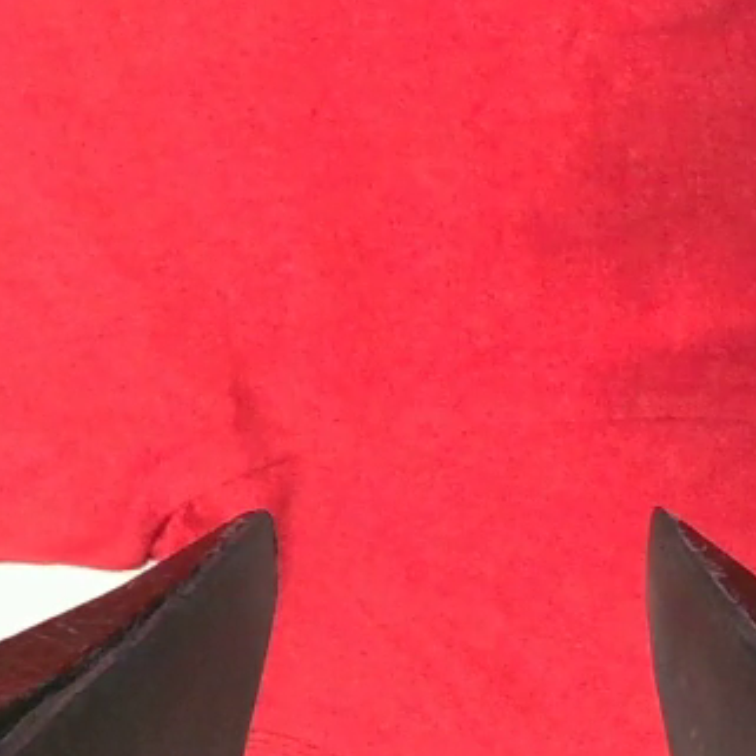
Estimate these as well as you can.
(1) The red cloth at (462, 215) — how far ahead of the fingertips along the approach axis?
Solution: Roughly 0.091 m
